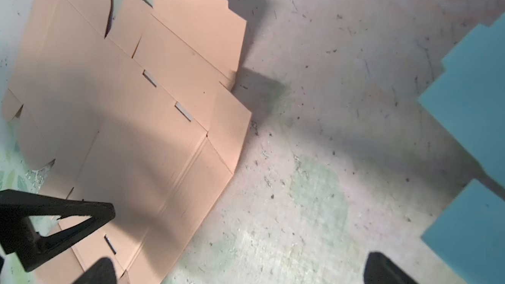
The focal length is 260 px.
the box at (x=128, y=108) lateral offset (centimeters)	left 10
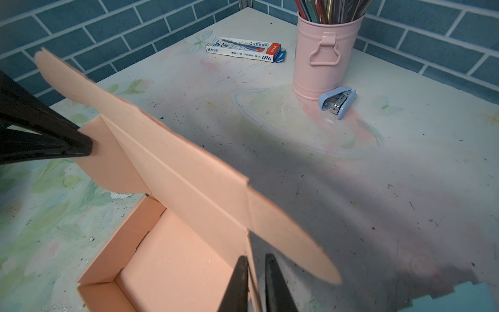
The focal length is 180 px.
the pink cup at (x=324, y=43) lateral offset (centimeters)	right 10
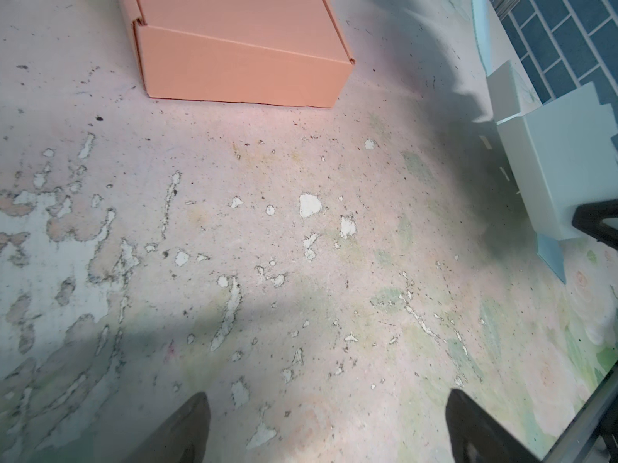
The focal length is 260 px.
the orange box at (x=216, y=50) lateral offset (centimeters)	left 7
